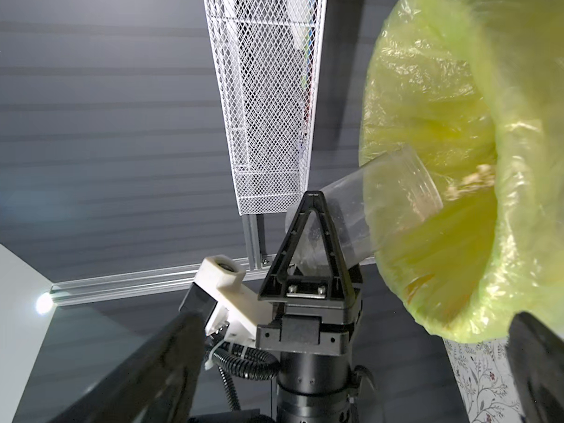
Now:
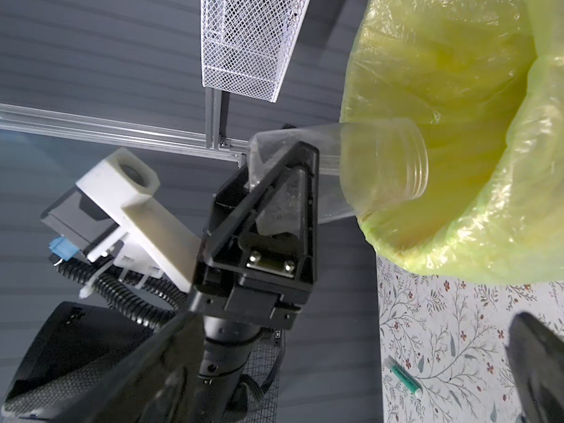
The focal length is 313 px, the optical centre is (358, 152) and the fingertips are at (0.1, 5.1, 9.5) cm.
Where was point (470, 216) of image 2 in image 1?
[491, 272]
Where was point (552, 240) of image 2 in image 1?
out of view
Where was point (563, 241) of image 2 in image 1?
out of view
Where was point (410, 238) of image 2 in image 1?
[453, 309]
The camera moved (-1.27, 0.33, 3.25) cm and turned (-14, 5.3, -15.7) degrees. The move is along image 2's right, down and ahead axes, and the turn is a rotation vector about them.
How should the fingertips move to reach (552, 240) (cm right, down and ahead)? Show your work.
In image 1: out of view, so can't triangulate
Depth by eye ≈ 15.5 cm
Right of the camera ≈ 9.7 cm
Down from the camera ≈ 4.1 cm
From the fingertips = (right, down, depth) - fingertips = (9.7, 4.1, 15.5) - (0.1, 5.1, 9.5) = (9.6, -1.0, 6.0) cm
Between the fingers? no
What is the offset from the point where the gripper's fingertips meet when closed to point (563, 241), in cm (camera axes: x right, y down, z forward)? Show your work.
In image 1: out of view, so can't triangulate
Depth by eye ≈ 15.7 cm
Right of the camera ≈ 10.3 cm
Down from the camera ≈ 4.2 cm
From the fingertips = (right, down, depth) - fingertips = (10.3, 4.2, 15.7) - (0.1, 5.1, 9.5) = (10.2, -0.9, 6.2) cm
Between the fingers? no
